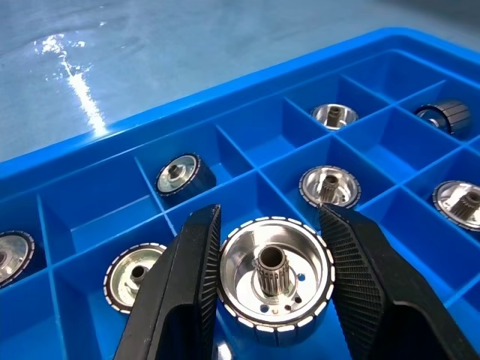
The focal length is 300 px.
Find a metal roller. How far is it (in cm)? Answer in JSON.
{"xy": [274, 278], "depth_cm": 7.9}
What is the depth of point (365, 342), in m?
0.068
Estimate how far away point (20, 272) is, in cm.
13.9
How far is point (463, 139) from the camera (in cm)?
19.6
